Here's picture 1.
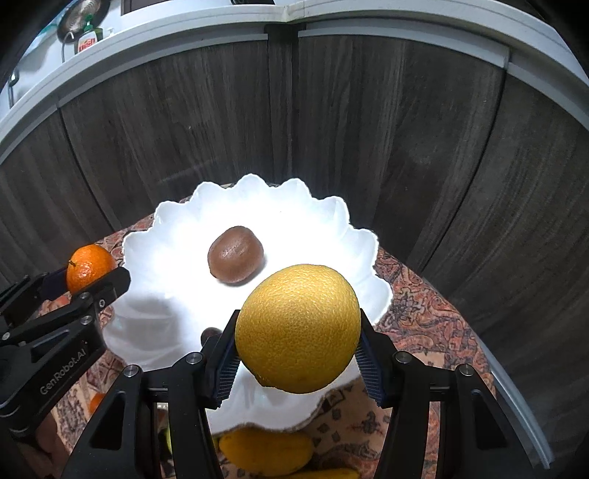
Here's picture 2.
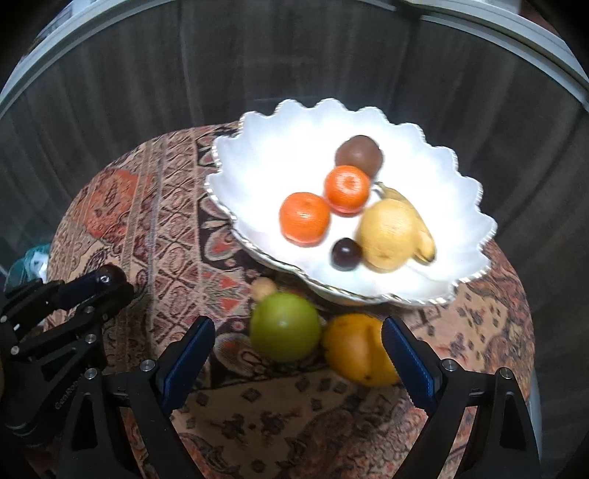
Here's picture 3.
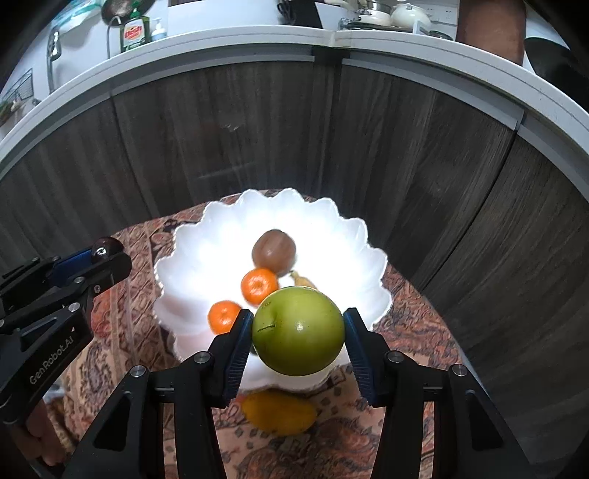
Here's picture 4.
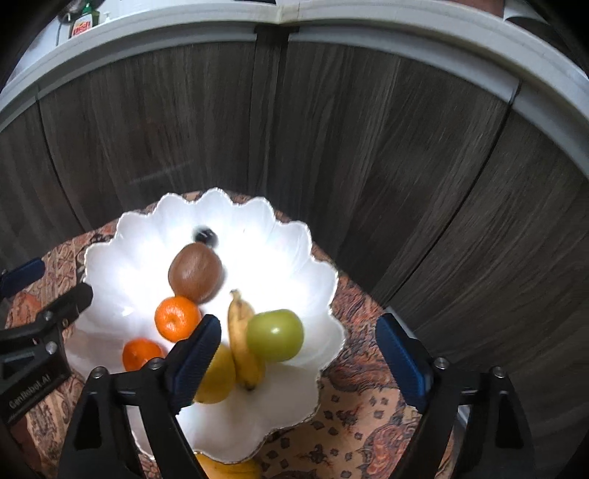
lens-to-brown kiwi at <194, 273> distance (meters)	0.21
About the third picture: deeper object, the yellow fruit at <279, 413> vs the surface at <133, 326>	surface at <133, 326>
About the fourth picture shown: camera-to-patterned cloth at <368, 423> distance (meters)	0.17
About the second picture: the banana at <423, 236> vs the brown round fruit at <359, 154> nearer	banana
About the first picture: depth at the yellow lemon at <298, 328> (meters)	0.08
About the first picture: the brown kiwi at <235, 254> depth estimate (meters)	0.23
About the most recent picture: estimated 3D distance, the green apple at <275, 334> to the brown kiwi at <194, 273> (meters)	0.10
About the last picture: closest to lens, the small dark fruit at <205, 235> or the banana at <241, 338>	banana
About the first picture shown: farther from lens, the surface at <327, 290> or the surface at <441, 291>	surface at <441, 291>
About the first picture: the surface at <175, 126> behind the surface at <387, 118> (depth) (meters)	0.08
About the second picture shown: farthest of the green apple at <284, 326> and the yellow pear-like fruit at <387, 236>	yellow pear-like fruit
